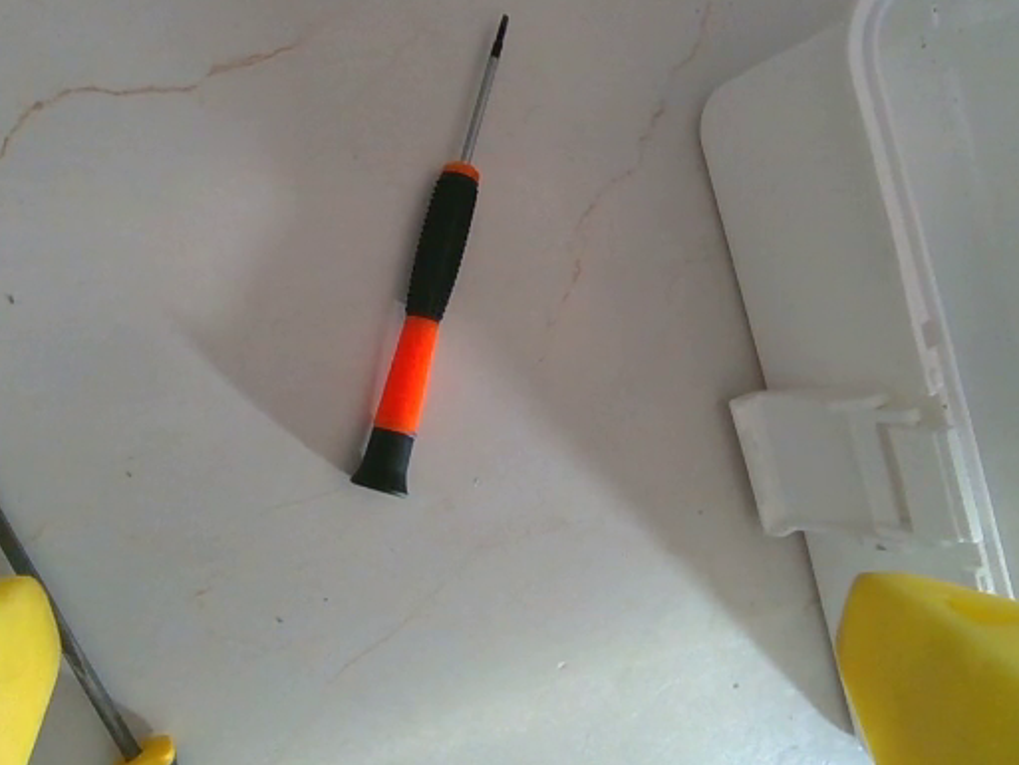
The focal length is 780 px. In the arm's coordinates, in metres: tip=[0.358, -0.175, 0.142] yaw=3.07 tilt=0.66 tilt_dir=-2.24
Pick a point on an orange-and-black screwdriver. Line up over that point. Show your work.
Orange-and-black screwdriver: pixel (428, 318)
Where the gripper would land: (260, 497)
Error right in the picture ≈ 0.044 m
Error up in the picture ≈ 0.047 m
Picture right, in the arm's axes = (cos(yaw), sin(yaw)) = (cos(3.07), sin(3.07)) = (-0.997, 0.072)
Picture up, in the arm's axes = (-sin(yaw), cos(yaw)) = (-0.072, -0.997)
Move = error right × picture right + error up × picture up = 0.044 × (-0.997, 0.072) + 0.047 × (-0.072, -0.997) = (-0.047, -0.044) m
New position = tip + move = (0.358, -0.175) + (-0.047, -0.044) = (0.311, -0.219) m
Distance to move = √((-0.047)² + (-0.044)²) = 0.064 m
Lined up to begin with (within 0.02 m)? 0.064 ≥ 0.02, so no
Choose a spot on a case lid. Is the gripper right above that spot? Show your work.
Case lid: pixel (809, 249)
Where the gripper would land: (260, 497)
Error right in the picture ≈ 0.153 m
Error up in the picture ≈ 0.067 m
Picture right, in the arm's axes = (cos(yaw), sin(yaw)) = (cos(3.07), sin(3.07)) = (-0.997, 0.072)
Picture up, in the arm's axes = (-sin(yaw), cos(yaw)) = (-0.072, -0.997)
Move = error right × picture right + error up × picture up = 0.153 × (-0.997, 0.072) + 0.067 × (-0.072, -0.997) = (-0.157, -0.056) m
New position = tip + move = (0.358, -0.175) + (-0.157, -0.056) = (0.201, -0.231) m
Distance to move = √((-0.157)² + (-0.056)²) = 0.167 m
Lined up (within 0.02 m)? 0.167 ≥ 0.02, so no
